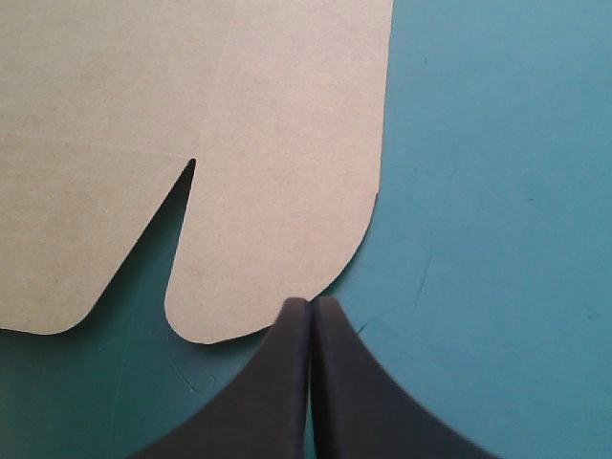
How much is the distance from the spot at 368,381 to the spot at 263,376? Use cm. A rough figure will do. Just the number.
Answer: 2
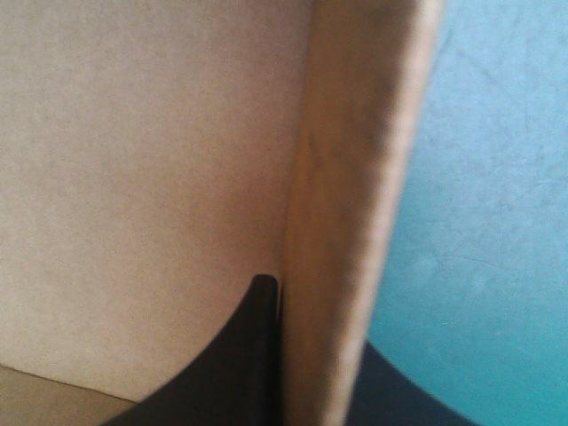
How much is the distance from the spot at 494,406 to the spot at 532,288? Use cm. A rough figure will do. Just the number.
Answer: 5
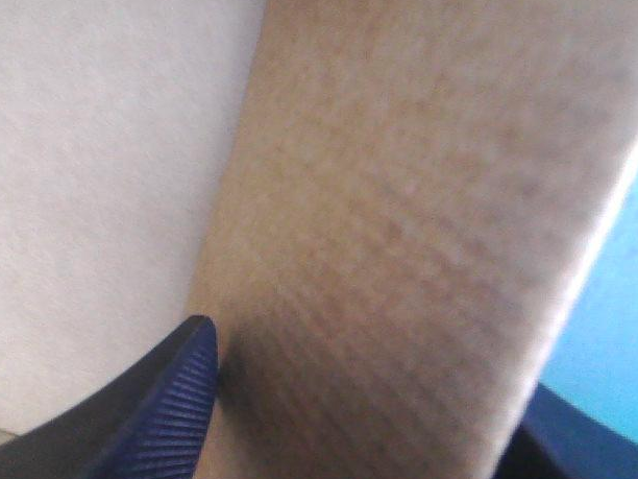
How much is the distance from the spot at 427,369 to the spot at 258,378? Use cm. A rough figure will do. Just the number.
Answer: 5
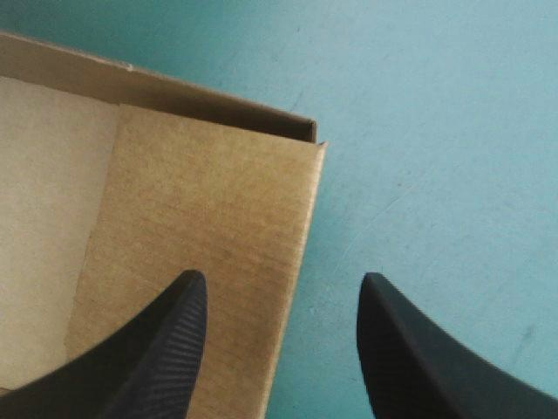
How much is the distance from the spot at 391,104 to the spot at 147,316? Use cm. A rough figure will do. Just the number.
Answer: 21
